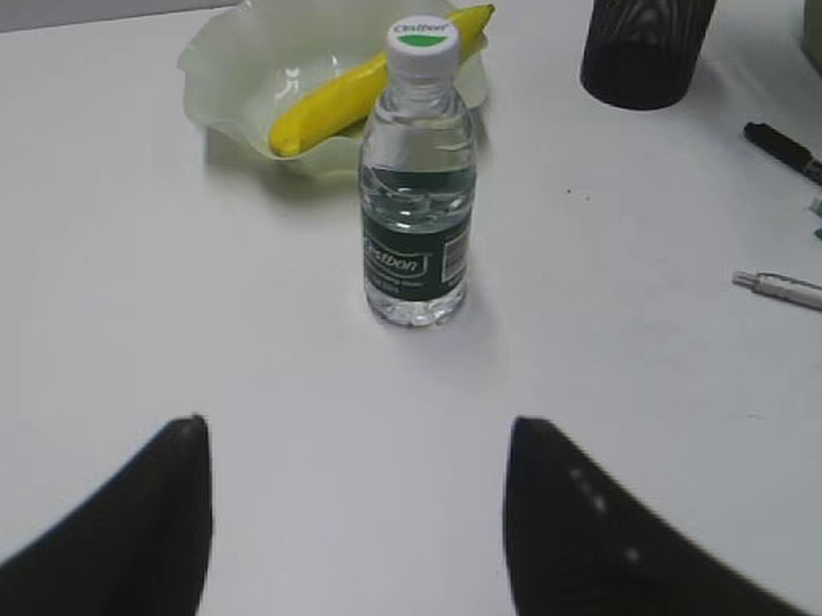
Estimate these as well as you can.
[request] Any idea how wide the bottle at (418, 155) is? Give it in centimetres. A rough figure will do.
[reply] 5 cm
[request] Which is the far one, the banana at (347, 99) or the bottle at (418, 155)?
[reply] the banana
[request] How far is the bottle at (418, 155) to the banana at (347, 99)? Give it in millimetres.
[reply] 196 mm
